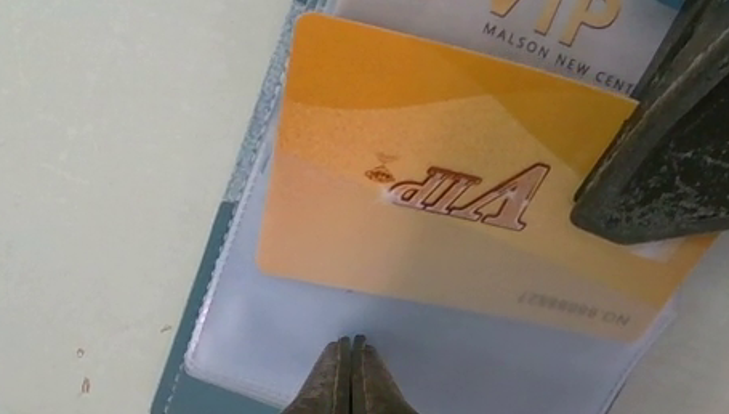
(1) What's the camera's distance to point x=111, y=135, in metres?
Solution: 0.143
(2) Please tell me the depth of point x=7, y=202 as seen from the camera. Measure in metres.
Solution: 0.145
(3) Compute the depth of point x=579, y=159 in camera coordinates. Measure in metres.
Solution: 0.130
